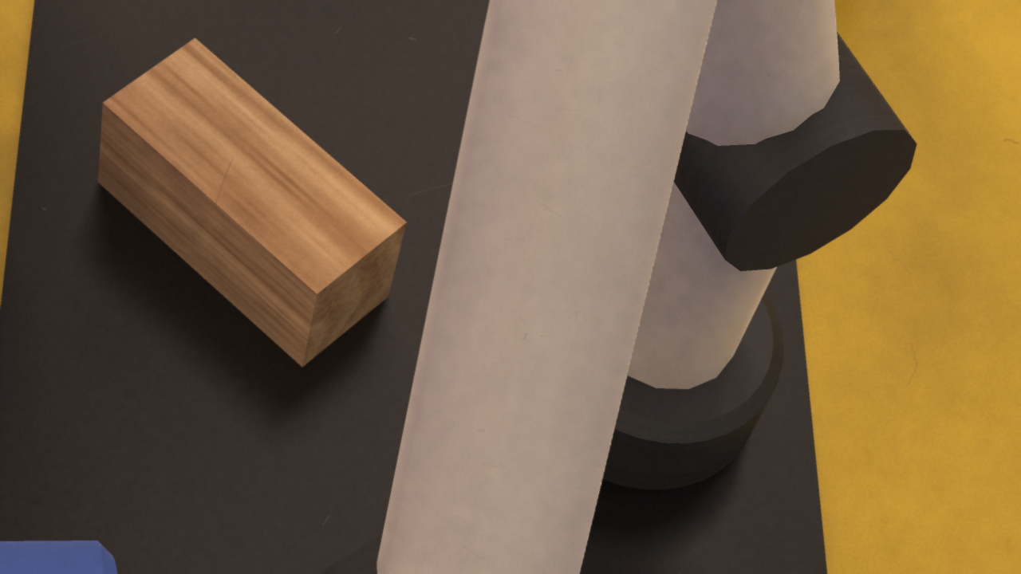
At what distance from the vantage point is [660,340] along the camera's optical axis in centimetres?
64.5

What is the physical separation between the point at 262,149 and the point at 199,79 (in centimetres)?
2.9

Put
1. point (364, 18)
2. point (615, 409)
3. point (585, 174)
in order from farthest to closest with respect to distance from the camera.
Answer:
point (364, 18), point (615, 409), point (585, 174)

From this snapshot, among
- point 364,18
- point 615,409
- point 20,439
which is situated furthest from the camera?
point 364,18

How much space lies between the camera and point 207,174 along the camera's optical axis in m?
0.670

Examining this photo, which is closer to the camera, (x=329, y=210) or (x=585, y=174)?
(x=585, y=174)

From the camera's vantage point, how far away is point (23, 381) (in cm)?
66.9

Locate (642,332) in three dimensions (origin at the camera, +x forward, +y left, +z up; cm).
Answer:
(64.5, -3.5, -1.2)

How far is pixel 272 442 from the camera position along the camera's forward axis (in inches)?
26.49

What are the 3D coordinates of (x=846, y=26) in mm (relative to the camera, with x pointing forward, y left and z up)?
(794, -110, 85)

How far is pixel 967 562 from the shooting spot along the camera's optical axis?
69.3 centimetres

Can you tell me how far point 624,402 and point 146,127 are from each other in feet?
0.502

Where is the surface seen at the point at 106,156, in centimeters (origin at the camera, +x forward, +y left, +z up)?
(69.5, 11.6, 3.7)

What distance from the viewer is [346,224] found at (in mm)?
669

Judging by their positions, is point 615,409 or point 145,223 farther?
point 145,223

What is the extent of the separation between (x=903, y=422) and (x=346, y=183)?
0.589 feet

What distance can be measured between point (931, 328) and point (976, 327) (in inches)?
0.58

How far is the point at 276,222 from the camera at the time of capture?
2.182 ft

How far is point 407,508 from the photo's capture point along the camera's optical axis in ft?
1.558

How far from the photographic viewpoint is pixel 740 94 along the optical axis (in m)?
0.538

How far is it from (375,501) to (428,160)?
0.118 m

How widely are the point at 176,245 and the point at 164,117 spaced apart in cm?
4.0
